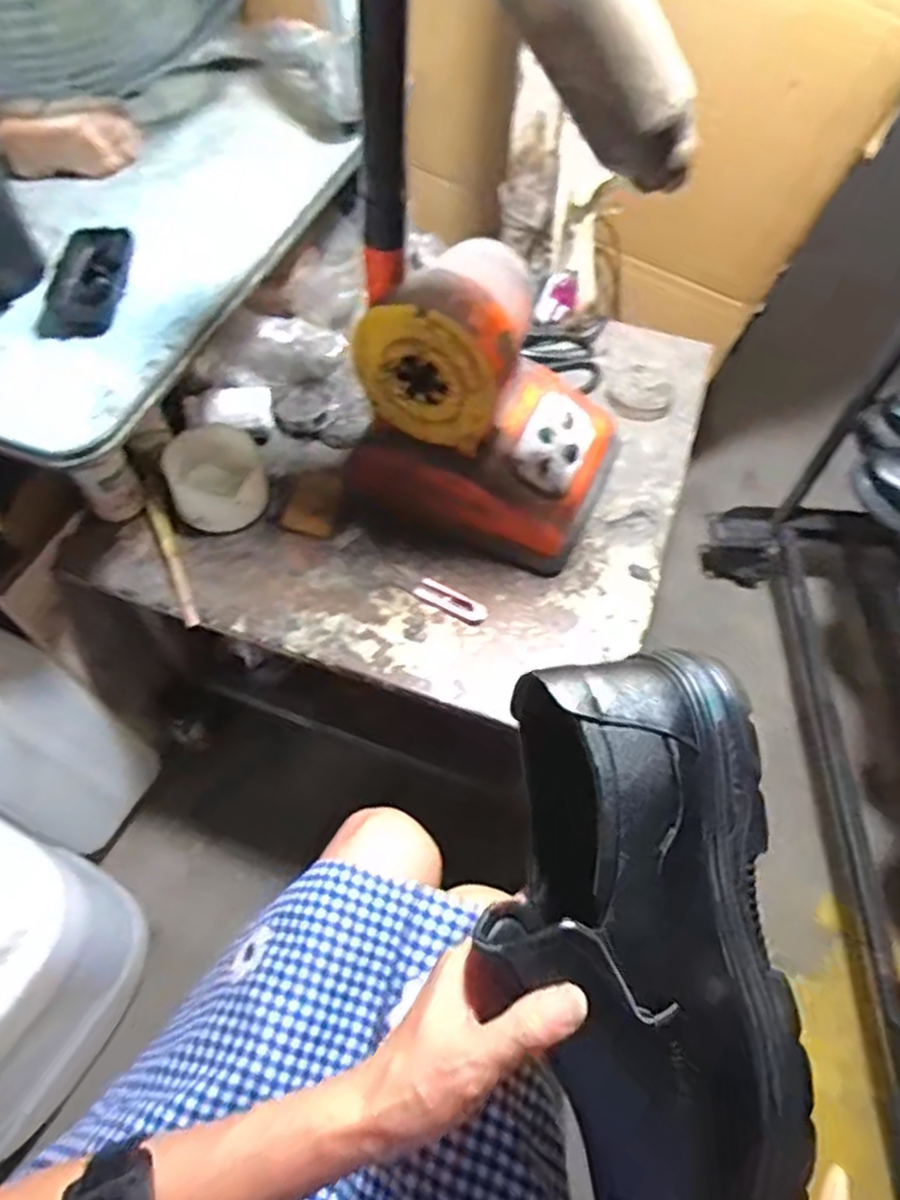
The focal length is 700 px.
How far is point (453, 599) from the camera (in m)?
0.655
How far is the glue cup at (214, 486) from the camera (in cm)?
69.4
